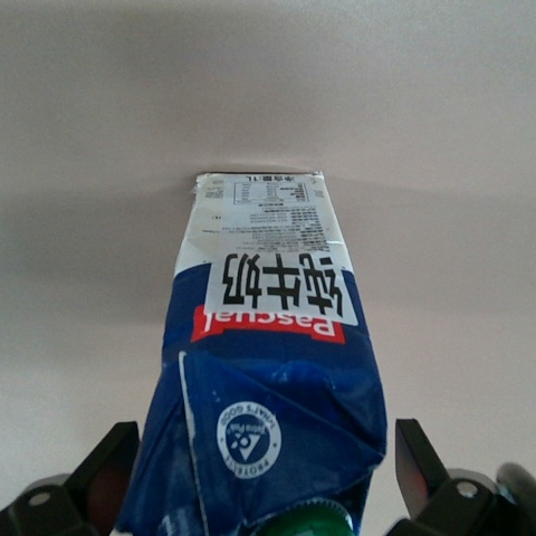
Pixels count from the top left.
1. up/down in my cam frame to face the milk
Up
